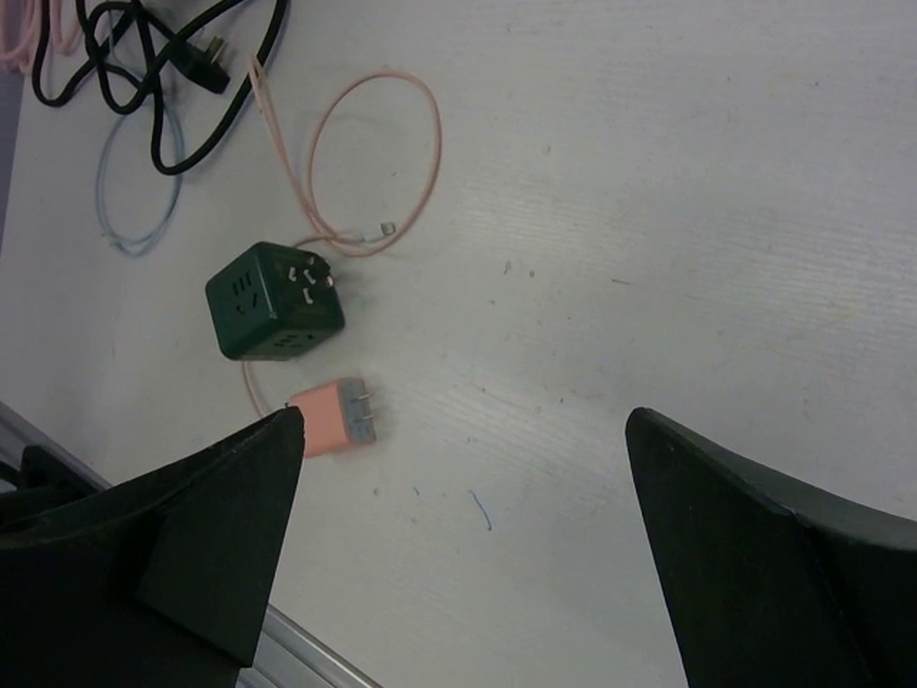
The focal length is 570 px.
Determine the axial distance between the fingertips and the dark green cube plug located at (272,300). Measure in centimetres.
Around 14.6 cm
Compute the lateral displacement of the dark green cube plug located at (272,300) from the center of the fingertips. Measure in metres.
0.111 m to the left
